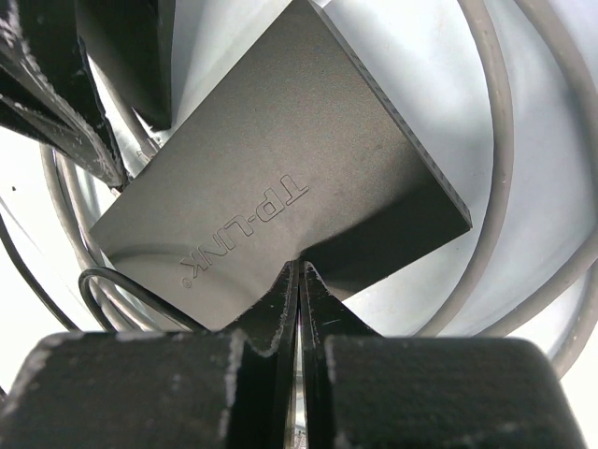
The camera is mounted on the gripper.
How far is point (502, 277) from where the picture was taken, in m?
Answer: 0.154
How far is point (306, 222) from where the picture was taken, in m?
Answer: 0.157
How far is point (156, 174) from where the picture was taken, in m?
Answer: 0.177
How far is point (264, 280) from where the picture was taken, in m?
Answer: 0.174
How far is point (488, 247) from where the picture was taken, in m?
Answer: 0.148
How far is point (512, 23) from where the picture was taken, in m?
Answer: 0.130
